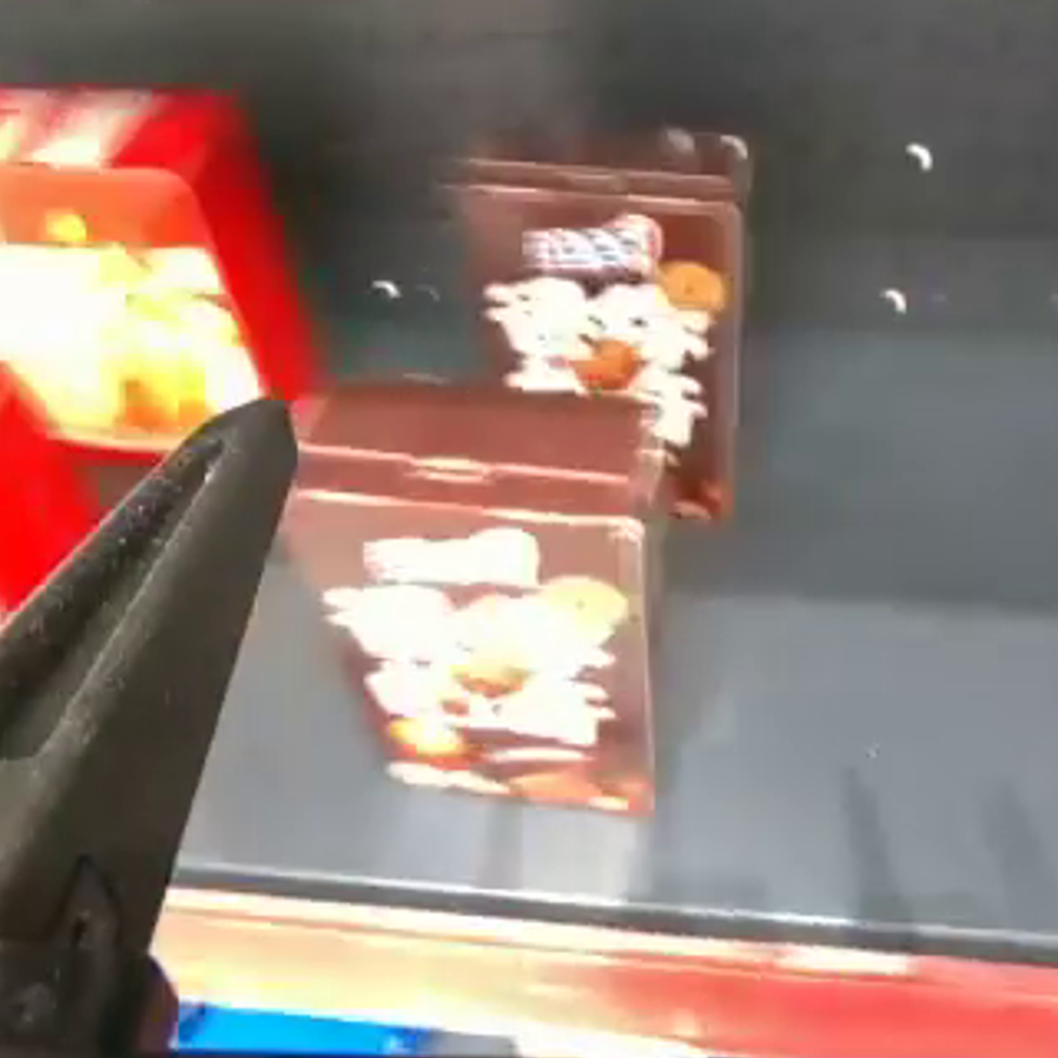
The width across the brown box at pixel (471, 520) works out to 85mm.
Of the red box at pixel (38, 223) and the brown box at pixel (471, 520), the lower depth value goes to the brown box.
